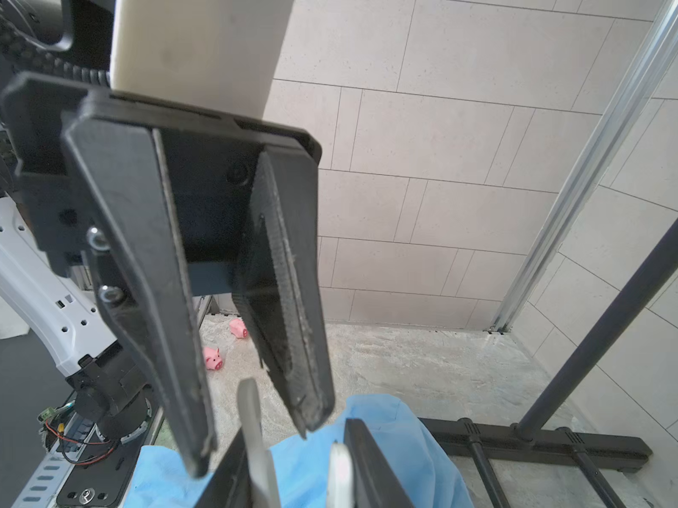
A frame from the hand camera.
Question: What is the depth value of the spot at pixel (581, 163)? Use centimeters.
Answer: 59.8

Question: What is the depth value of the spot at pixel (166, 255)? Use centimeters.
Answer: 6.9

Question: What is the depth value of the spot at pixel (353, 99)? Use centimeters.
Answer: 52.8

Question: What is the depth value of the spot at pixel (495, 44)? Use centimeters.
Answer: 51.4

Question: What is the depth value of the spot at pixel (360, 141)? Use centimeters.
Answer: 55.9

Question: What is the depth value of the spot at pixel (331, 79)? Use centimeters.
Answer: 51.2

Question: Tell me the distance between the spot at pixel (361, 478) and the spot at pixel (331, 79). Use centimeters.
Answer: 55.4

